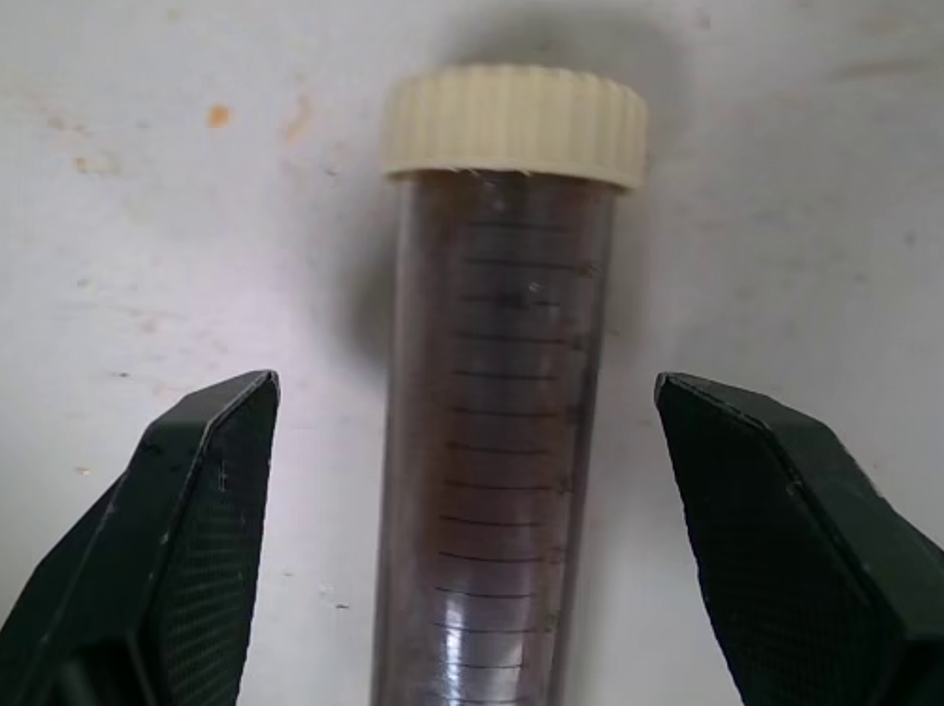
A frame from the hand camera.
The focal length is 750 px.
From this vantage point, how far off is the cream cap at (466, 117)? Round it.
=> Estimated at 3 inches.
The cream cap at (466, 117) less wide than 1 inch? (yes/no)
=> yes
